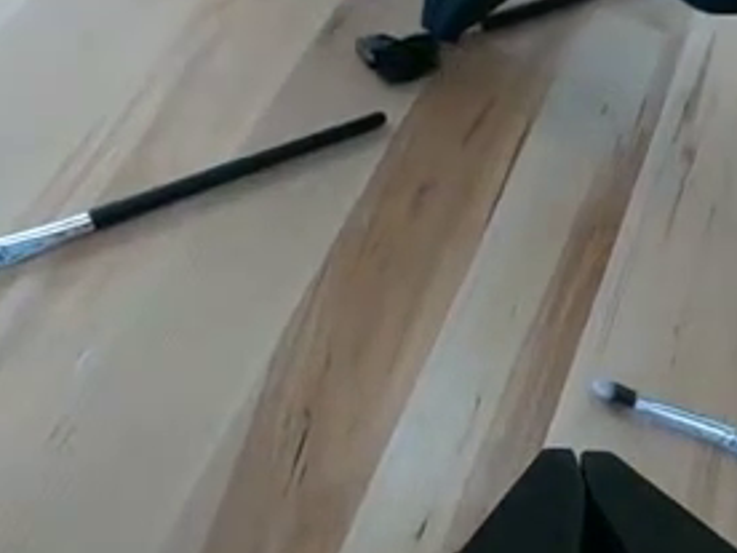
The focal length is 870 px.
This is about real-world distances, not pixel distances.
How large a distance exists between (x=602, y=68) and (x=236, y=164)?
139mm

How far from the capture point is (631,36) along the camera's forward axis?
1.079ft

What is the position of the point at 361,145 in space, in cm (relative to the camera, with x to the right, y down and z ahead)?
(-0.1, -4.2, 29.0)

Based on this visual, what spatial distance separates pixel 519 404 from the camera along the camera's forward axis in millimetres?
248

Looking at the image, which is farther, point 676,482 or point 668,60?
point 668,60

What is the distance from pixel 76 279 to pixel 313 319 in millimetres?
66

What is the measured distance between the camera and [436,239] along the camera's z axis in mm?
275

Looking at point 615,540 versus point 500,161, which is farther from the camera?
point 500,161

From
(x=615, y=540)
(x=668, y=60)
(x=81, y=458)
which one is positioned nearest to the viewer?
(x=615, y=540)

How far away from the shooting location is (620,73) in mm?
319

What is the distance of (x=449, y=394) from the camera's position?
0.248 meters

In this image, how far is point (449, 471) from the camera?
0.236 m

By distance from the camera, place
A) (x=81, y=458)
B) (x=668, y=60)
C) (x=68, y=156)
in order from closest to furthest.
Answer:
1. (x=81, y=458)
2. (x=68, y=156)
3. (x=668, y=60)

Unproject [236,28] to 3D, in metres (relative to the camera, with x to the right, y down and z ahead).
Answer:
(-0.043, -0.083, 0.310)

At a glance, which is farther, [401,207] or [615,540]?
[401,207]

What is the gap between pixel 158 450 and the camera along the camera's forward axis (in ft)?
0.768

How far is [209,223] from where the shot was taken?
0.886 feet

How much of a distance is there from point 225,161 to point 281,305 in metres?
0.053

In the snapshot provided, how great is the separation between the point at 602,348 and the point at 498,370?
1.37 inches

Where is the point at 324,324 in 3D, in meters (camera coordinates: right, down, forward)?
(-0.012, 0.014, 0.257)

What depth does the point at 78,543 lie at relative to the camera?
221 millimetres

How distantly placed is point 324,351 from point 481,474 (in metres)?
0.057

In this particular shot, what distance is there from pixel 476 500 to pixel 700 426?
7.3 cm
